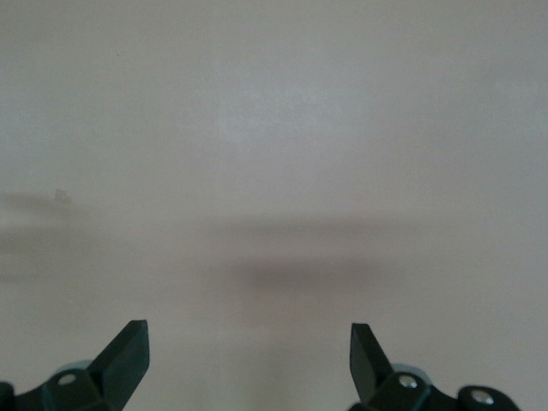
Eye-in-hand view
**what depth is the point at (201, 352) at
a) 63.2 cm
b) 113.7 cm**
a

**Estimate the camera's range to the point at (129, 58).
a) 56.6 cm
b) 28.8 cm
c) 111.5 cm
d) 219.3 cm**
a

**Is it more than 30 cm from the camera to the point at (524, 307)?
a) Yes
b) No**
a

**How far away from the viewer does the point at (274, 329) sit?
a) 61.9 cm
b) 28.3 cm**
a

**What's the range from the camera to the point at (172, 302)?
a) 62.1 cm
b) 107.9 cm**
a

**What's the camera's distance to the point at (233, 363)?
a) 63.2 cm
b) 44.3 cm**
a

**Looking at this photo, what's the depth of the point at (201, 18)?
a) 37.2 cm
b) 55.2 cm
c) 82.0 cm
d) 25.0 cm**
b

